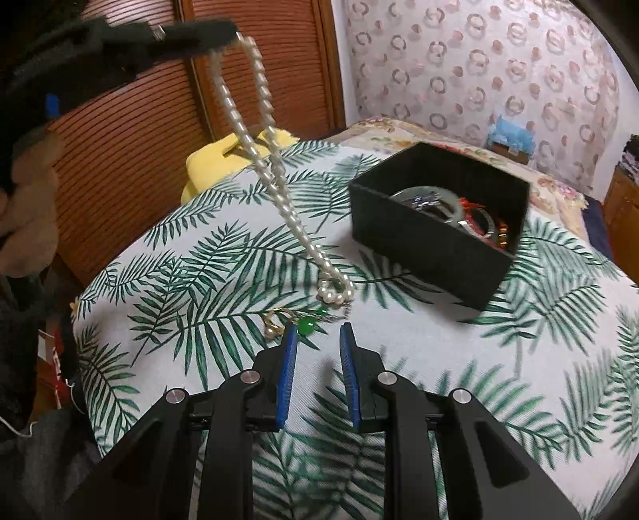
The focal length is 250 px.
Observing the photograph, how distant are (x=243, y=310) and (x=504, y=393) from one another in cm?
19.2

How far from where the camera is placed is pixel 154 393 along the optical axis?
135 millimetres

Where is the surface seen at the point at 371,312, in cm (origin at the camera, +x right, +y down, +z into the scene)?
(3.6, 2.9, 16.3)

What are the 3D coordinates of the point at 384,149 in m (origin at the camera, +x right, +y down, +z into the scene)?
(0.294, -0.533, 0.974)

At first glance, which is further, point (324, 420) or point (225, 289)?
point (225, 289)

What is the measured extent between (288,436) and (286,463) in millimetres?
17

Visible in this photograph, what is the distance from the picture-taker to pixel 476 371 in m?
0.121

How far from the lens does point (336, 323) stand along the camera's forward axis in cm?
16.2

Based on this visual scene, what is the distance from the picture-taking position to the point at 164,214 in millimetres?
747

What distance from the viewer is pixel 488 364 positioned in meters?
0.121

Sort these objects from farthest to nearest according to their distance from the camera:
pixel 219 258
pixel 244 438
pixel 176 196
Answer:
pixel 176 196 > pixel 219 258 > pixel 244 438

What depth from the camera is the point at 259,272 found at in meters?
0.204

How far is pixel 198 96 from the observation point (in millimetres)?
619

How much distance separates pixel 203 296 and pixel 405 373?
0.167 metres

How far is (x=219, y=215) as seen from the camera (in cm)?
28.0

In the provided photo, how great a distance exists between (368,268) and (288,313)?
2.76 inches

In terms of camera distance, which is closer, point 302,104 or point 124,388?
point 124,388
